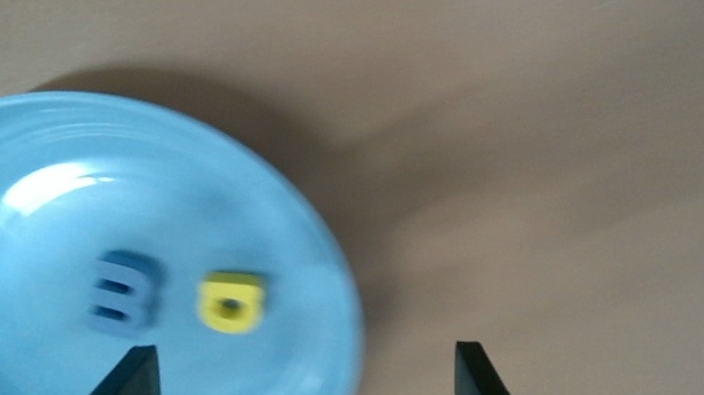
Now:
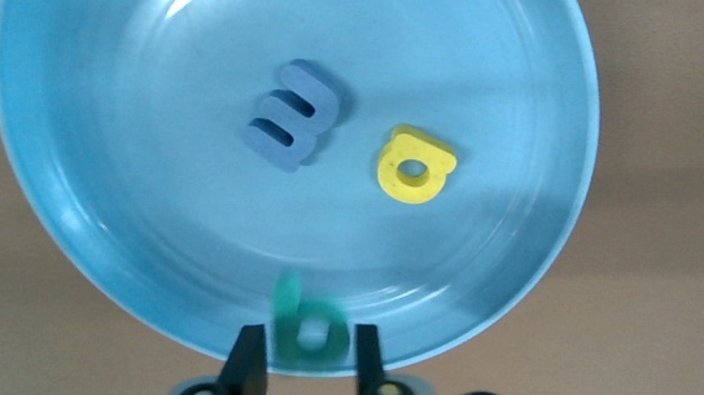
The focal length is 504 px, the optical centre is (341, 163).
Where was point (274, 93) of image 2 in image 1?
[95, 285]
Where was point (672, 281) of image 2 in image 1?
[496, 320]
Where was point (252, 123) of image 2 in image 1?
[90, 312]
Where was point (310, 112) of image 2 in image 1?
[127, 290]
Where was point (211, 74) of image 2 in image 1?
[44, 284]
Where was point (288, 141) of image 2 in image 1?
[121, 317]
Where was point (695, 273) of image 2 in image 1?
[511, 307]
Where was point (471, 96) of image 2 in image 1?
[246, 236]
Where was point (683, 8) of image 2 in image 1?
[377, 117]
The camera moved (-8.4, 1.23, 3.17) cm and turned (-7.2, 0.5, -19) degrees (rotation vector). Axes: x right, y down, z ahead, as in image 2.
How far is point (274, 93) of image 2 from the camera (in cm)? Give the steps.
Match in image 1: (95, 285)
Lens distortion: small
With the camera's turn undone = (95, 285) rotated by (7.2, -0.5, 19) degrees = (77, 135)
Shift in x = 77 - 274 = -197 px
Pixels from centre = 77 - 341 = -264 px
Depth = (focal length * move right - pixels from centre * move ahead) / shift = (504 * (-8.4) - (-264) * 3.17) / (-197) = (-4233.6 - (-836.88)) / (-197) = -3396.72 / (-197) = 17.2 cm
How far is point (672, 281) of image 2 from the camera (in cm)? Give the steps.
Match in image 1: (496, 320)
Lens distortion: small
With the camera's turn undone = (496, 320) rotated by (7.2, -0.5, 19) degrees = (439, 293)
Shift in x = 439 - 672 = -233 px
Pixels from centre = 439 - 341 = 98 px
Depth = (focal length * move right - pixels from centre * move ahead) / shift = (504 * (-8.4) - 98 * 3.17) / (-233) = (-4233.6 - 310.66) / (-233) = -4544.26 / (-233) = 19.5 cm
